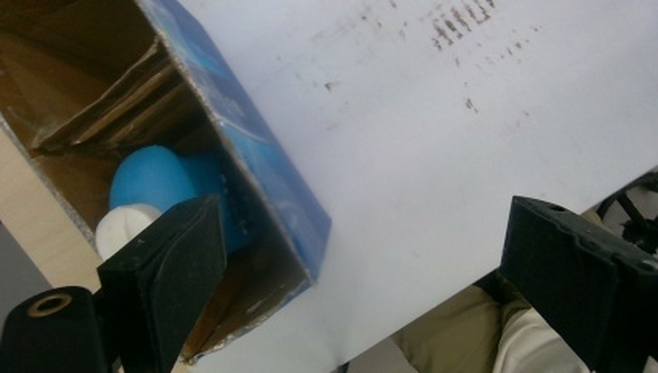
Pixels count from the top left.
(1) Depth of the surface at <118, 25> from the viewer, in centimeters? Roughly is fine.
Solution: 28 cm
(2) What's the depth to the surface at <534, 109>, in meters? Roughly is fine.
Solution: 0.34 m
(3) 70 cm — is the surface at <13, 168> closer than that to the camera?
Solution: yep
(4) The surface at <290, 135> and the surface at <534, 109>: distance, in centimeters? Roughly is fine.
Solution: 25 cm
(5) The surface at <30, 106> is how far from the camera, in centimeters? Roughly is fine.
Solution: 21 cm
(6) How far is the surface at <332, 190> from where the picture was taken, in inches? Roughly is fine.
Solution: 14 in
